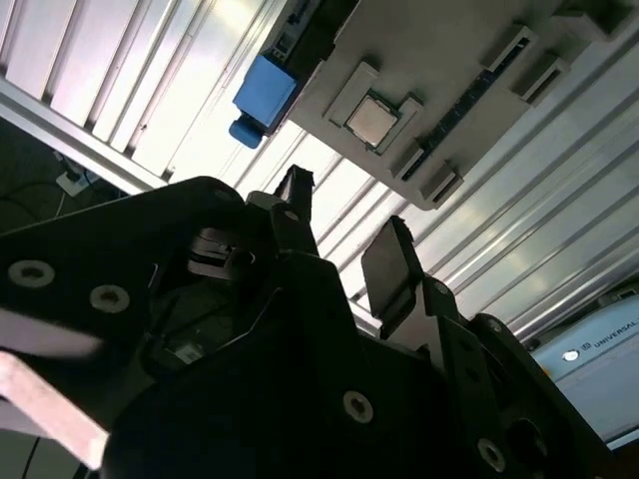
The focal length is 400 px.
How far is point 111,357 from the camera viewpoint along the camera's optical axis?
0.065 meters

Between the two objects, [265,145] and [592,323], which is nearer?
[265,145]

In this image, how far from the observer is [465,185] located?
0.374 meters

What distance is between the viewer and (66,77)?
13.43 inches

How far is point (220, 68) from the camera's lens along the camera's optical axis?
0.331 m

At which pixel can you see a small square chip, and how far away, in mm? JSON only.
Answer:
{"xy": [371, 119], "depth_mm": 329}

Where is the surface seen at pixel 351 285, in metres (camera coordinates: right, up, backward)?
(0.038, -0.055, -0.443)

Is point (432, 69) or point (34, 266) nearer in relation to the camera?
point (34, 266)

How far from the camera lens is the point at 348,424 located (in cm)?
6.3

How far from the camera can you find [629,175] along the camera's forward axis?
1.181 ft

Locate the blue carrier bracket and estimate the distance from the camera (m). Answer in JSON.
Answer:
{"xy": [265, 90], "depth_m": 0.183}

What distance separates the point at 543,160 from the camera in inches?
14.05

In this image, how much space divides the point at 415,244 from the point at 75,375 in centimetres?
37.6

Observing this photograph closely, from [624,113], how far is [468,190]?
13.9 centimetres

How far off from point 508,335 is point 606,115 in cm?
31.6

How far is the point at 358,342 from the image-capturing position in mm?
80

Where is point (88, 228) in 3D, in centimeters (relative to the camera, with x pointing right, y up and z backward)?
(-4.7, 0.2, -8.1)

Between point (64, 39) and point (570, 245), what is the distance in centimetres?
50.7

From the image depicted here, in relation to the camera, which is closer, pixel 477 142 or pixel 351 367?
pixel 351 367
